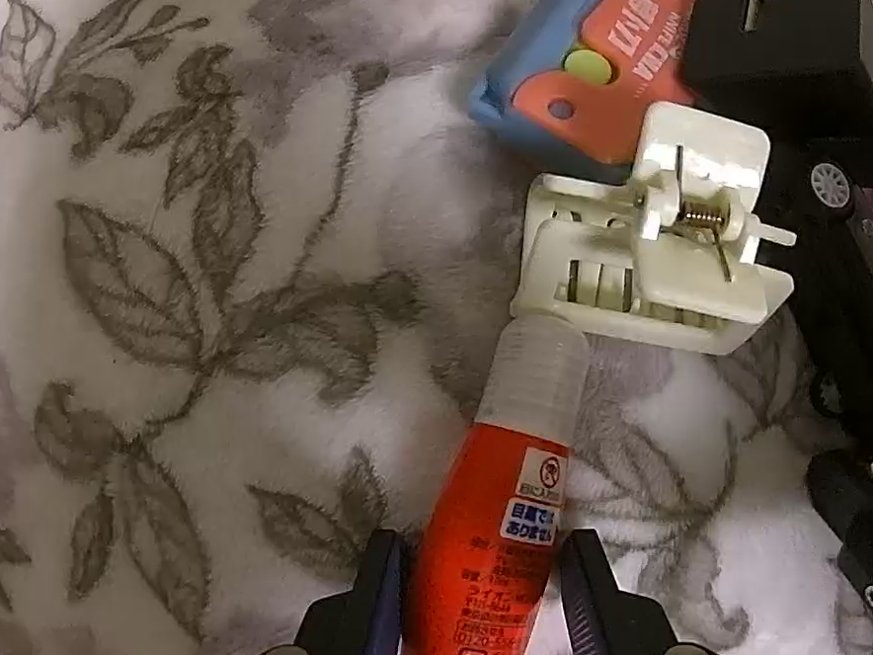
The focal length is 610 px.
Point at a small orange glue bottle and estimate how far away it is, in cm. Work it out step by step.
Position in the image: (488, 549)
Edge pixels: (443, 488), (558, 525)
Span in the image = sqrt((558 - 443)**2 + (525 - 488)**2) = 121 px
True span ~ 2.2 cm
Distance = focal length * true span / span in the image = 610 * 2.2 / 121 = 11.1 cm
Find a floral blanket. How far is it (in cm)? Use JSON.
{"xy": [104, 223], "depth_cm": 12.3}
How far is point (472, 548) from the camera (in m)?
0.10
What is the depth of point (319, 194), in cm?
12.7
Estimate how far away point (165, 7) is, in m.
0.13
